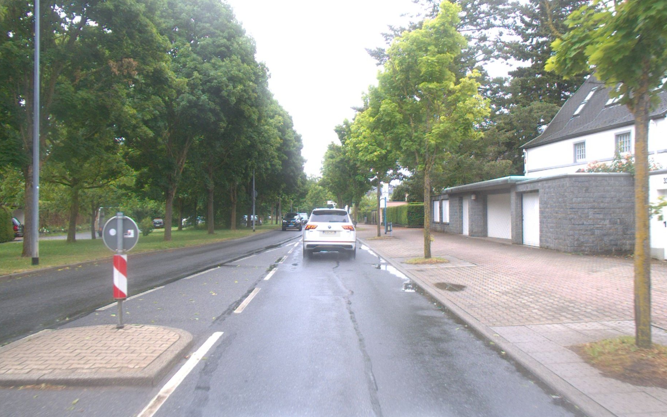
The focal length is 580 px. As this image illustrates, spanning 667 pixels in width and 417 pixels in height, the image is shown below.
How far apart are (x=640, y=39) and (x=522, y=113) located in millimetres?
34786

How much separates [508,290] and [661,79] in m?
5.74

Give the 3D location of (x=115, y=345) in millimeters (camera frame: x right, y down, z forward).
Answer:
(-2531, 1518, 6818)

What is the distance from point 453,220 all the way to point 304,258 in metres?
17.9

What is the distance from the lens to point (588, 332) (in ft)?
23.6

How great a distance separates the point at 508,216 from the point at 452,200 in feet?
24.2

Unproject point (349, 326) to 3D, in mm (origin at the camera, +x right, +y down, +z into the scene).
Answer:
(211, 1503, 7802)

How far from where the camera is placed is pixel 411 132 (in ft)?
60.0

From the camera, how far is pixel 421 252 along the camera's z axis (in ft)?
70.6

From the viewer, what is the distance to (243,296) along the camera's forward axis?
10592 mm

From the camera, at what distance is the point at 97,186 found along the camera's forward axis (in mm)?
33236

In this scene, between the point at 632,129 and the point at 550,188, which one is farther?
the point at 632,129

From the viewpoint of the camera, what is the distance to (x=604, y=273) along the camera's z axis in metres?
12.8

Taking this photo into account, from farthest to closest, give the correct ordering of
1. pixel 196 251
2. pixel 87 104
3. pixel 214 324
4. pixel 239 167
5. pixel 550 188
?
pixel 239 167 → pixel 196 251 → pixel 550 188 → pixel 87 104 → pixel 214 324

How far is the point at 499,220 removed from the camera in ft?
94.2

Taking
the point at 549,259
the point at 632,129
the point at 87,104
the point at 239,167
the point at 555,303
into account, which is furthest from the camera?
the point at 239,167

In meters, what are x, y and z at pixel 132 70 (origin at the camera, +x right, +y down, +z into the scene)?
(-6.48, -4.23, 18.90)

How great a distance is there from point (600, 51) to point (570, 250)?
13675 millimetres

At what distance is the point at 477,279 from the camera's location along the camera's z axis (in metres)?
13.1

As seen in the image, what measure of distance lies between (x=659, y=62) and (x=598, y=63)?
2.39 ft

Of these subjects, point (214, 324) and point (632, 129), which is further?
point (632, 129)

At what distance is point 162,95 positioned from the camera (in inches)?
842

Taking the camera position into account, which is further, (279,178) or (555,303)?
(279,178)
